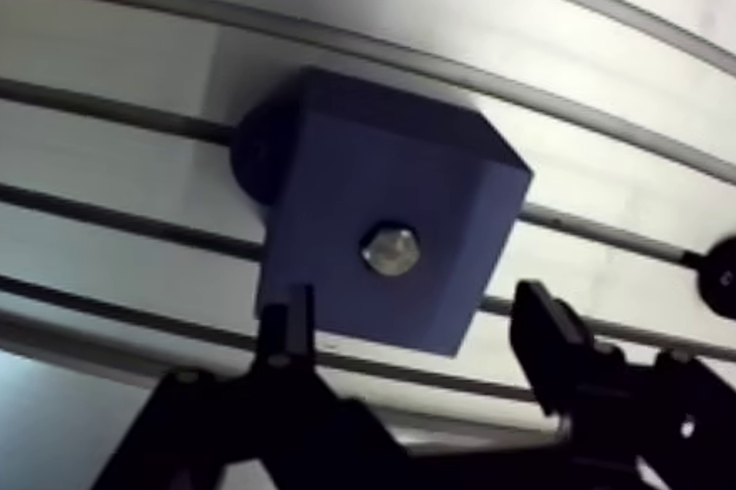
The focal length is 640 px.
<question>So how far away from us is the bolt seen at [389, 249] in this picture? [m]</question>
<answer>~0.203 metres</answer>
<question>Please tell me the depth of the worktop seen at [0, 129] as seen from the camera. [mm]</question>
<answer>~259 millimetres</answer>
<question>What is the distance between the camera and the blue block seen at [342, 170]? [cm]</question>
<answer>~19.4 centimetres</answer>
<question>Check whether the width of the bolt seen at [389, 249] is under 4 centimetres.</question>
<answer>yes</answer>
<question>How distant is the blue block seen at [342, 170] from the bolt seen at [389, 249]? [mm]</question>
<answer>~30 millimetres</answer>
